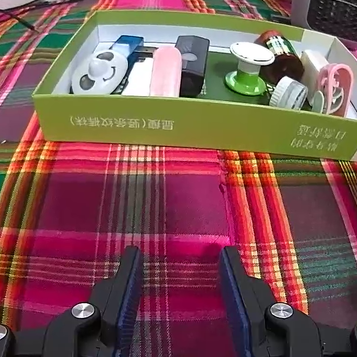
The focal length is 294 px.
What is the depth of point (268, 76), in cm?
22.2
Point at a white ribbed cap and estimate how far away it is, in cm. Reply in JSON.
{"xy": [289, 95], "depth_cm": 18.2}
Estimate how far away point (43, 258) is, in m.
0.125
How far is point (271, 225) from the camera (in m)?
0.145
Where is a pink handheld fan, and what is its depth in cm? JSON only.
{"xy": [337, 87], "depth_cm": 17.9}
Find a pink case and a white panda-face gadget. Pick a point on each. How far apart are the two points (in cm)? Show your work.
Pink case: pixel (166, 71), depth: about 16.6 cm
White panda-face gadget: pixel (100, 74), depth: about 18.6 cm
Difference across the image: about 4.7 cm
Depth difference = 18.6 - 16.6 = 2.0 cm
Total distance = sqrt(difference across the image^2 + depth difference^2) = sqrt(4.7^2 + 2.0^2) = 5.1 cm
